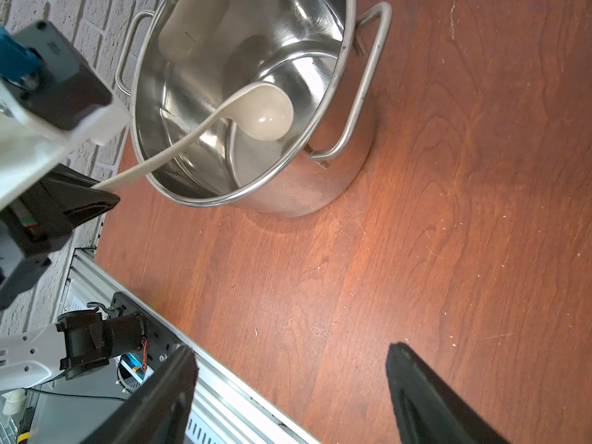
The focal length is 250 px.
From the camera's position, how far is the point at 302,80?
369mm

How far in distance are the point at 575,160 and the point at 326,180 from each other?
0.792 feet

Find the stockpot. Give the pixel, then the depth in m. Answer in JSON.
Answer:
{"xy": [289, 192], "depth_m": 0.255}

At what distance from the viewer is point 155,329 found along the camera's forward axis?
45.0cm

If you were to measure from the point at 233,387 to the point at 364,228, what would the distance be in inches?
11.73

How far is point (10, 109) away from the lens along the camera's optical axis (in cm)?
11.7

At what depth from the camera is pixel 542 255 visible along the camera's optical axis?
0.249 meters

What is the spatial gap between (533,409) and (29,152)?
1.428 ft

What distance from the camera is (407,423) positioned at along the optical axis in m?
0.088

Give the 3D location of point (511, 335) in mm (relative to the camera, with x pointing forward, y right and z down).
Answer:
(253, 217, 106)

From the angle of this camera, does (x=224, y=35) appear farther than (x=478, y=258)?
Yes

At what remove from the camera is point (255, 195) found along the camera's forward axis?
235mm

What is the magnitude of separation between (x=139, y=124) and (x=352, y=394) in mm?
399

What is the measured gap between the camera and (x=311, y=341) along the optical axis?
33.9 centimetres

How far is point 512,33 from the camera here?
0.275 metres

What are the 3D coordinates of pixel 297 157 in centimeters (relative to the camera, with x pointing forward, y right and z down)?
(19.6, 0.1, -4.8)

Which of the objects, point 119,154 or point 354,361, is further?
point 119,154

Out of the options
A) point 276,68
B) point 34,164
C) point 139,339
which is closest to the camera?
point 34,164
